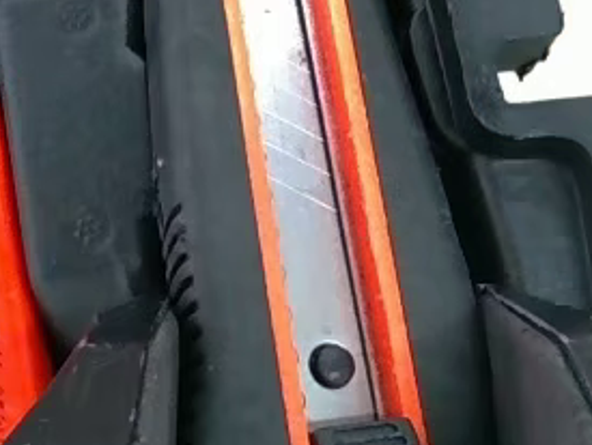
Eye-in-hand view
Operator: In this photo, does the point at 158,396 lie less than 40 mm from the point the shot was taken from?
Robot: no
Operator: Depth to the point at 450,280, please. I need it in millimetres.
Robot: Close to 98 mm.
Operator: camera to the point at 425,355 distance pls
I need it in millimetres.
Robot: 93 mm or so.
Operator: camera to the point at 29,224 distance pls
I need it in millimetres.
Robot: It's roughly 99 mm from the lens.
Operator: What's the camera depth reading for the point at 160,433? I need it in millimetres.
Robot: The depth is 86 mm.
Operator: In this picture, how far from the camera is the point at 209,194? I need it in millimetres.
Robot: Approximately 95 mm.
